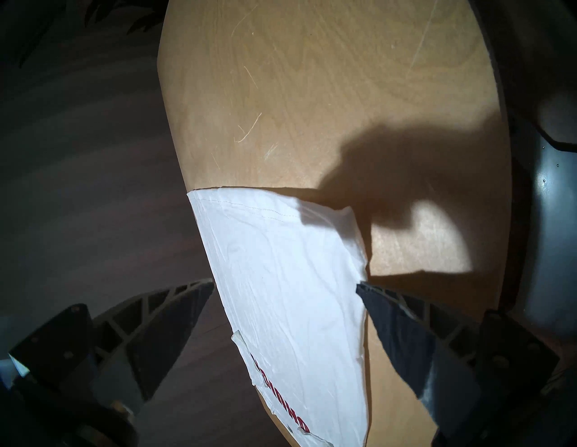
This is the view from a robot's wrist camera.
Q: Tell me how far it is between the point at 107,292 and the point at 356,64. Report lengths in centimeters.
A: approx. 119.2 centimeters
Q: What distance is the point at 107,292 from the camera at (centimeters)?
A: approx. 86.2 centimeters
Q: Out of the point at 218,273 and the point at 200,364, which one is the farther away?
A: the point at 200,364
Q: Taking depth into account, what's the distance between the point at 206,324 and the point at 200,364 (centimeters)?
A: approx. 26.1 centimeters
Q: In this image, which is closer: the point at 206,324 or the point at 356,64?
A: the point at 356,64
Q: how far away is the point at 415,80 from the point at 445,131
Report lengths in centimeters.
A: approx. 2.1 centimeters
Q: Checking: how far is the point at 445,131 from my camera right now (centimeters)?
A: approx. 6.8 centimeters
